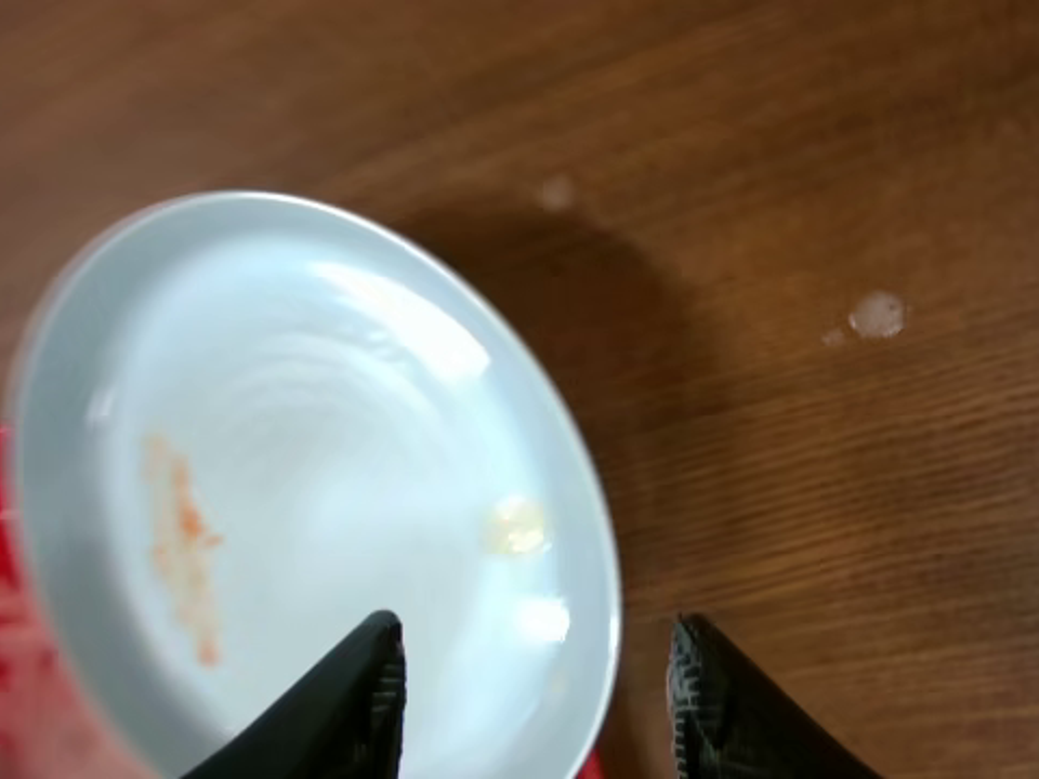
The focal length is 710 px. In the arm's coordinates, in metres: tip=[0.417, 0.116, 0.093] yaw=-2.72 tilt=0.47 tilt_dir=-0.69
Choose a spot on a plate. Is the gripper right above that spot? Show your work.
Plate: pixel (295, 453)
Where the gripper would land: (614, 517)
Error right in the image ≈ -0.096 m
Error up in the image ≈ 0.013 m
Image right, in the arm's axes = (cos(yaw), sin(yaw)) = (cos(-2.72), sin(-2.72)) = (-0.912, -0.409)
Image up, in the arm's axes = (-sin(yaw), cos(yaw)) = (0.409, -0.912)
Move = error right * image right + error up * image up = -0.096 * (-0.912, -0.409) + 0.013 * (0.409, -0.912) = (0.093, 0.027) m
Goal = tip + move = (0.417, 0.116) + (0.093, 0.027) = (0.510, 0.143) m
Distance to move = sqrt(0.093^2 + 0.027^2) = 0.097 m
Lined up (within 0.02 m)? 0.097 >= 0.02, so no
